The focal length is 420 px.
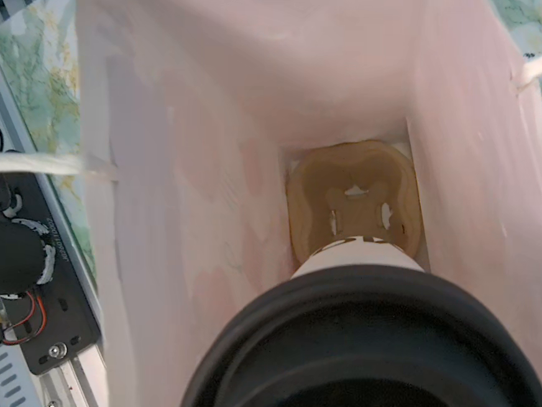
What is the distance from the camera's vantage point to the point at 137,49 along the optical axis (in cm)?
16.0

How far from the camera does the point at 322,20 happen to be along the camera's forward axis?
17.4 centimetres

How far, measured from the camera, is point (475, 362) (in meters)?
0.075

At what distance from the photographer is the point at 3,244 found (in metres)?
0.399

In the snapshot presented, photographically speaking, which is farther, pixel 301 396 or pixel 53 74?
pixel 53 74

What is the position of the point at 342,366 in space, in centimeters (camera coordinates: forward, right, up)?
(7.3, 1.3, -2.8)

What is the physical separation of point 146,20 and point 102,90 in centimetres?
3.4

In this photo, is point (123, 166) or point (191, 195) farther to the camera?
point (191, 195)

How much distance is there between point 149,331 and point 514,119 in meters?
0.128

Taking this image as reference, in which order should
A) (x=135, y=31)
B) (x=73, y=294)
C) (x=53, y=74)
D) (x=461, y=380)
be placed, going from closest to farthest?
(x=461, y=380), (x=135, y=31), (x=73, y=294), (x=53, y=74)

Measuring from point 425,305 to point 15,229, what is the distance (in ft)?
1.378

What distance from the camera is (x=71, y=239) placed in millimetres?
449

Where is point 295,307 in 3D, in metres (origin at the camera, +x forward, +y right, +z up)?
(0.087, 0.006, -0.021)

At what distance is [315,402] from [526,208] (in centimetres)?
8.4

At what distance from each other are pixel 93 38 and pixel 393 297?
11.9 centimetres

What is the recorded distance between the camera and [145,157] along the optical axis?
0.526ft

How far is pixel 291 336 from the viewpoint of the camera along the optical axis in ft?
0.273

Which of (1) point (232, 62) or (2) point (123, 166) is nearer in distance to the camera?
(2) point (123, 166)

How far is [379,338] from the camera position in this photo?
7.5cm

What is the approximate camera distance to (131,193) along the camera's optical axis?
0.489 feet

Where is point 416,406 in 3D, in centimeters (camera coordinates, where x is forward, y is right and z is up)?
(7.3, 2.7, -3.6)

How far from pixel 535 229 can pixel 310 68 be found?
136 millimetres

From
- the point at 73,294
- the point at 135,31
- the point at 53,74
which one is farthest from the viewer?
the point at 53,74
